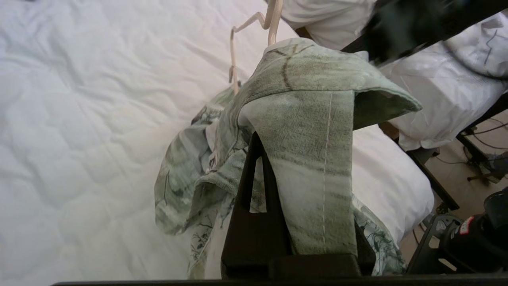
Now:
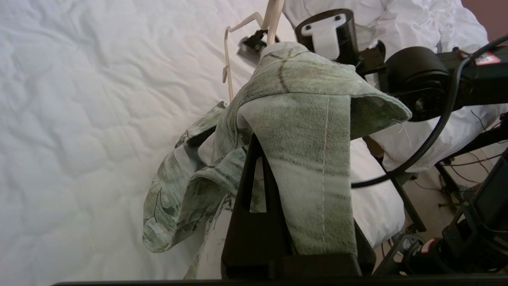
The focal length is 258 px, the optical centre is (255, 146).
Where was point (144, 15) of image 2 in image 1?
[117, 26]
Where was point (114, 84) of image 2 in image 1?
[92, 101]
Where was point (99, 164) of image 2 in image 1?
[83, 188]
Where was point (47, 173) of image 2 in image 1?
[25, 206]
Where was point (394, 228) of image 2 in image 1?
[423, 211]
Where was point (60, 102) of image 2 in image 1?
[34, 128]
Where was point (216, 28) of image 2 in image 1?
[195, 27]
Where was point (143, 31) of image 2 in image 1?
[118, 42]
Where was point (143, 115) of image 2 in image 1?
[126, 129]
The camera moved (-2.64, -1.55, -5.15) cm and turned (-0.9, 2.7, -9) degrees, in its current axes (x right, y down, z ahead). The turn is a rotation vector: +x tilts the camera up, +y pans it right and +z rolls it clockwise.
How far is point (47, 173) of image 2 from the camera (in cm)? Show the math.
Match in image 1: (25, 206)
Lens distortion: small
Corrected for the turn = (25, 206) rotated by (0.9, -2.7, 9) degrees = (-4, 165)
Disparity in x = -4 - 47 = -51 px
Pixels from centre = -4 - 255 = -259 px
Depth = (focal length × move right - pixels from centre × move ahead) / disparity = (258 × (-2.64) - (-259) × (-5.15)) / (-51) = (-681.12 - 1333.85) / (-51) = -2014.97 / (-51) = 39.5 cm
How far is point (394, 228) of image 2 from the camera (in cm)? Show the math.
Match in image 1: (423, 211)
Lens distortion: small
Corrected for the turn = (423, 211) rotated by (0.9, -2.7, 9) degrees = (394, 229)
Disparity in y = 229 - 228 = 1 px, too small to triangulate
Depth by eye ≈ 65.1 cm
